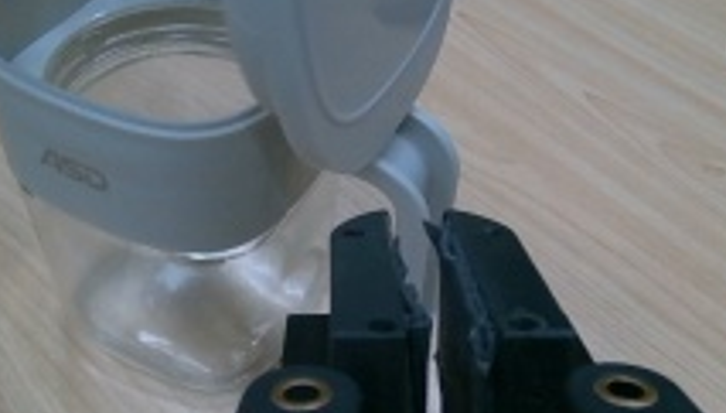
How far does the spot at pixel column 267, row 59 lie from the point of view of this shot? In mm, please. 127 mm
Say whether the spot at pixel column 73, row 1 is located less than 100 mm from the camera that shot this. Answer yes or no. no
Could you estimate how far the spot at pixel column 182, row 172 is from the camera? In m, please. 0.147 m
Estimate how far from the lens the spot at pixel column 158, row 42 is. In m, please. 0.196 m
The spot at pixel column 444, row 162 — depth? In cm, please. 17.3 cm
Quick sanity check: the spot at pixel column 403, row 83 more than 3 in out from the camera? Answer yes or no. yes
